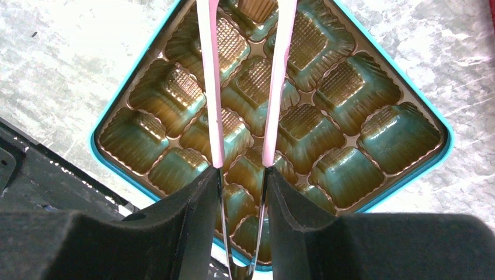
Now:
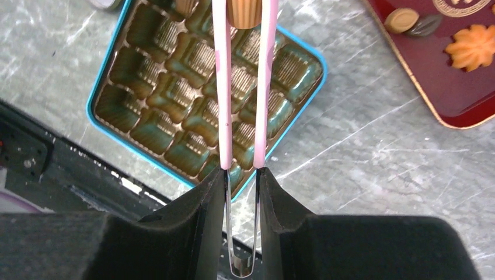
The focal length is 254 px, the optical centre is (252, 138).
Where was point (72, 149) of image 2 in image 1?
[52, 162]
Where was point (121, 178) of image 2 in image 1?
[117, 205]
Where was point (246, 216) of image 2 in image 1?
hidden
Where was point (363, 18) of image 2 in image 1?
[485, 67]
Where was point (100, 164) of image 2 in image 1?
[90, 186]
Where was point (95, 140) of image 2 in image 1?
[87, 157]
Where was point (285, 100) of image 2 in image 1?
[354, 150]
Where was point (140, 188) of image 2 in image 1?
hidden
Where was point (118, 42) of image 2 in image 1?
[152, 52]
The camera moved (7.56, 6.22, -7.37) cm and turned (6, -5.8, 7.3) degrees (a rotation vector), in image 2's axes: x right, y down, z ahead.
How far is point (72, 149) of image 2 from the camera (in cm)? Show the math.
In image 1: (52, 162)
Lens distortion: small
With the camera's turn undone = (52, 162) rotated by (-6, 5.8, -7.3) degrees = (93, 209)
Parallax in y = 209 - 149 = 60 px
Pixels from centre = 209 - 138 = 71 px
Depth = (focal length * move down - pixels from centre * move ahead) / parallax = (254 * 6.22 - 71 * (-7.37)) / 60 = (1579.88 - (-523.27)) / 60 = 2103.15 / 60 = 35.1 cm
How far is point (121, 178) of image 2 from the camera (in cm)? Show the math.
In image 1: (117, 205)
Lens distortion: small
With the camera's turn undone = (117, 205) rotated by (-6, 5.8, -7.3) degrees = (155, 246)
Parallax in y = 246 - 178 = 68 px
Pixels from centre = 246 - 138 = 108 px
Depth = (focal length * move down - pixels from centre * move ahead) / parallax = (254 * 6.22 - 108 * (-7.37)) / 68 = (1579.88 - (-795.96)) / 68 = 2375.84 / 68 = 34.9 cm
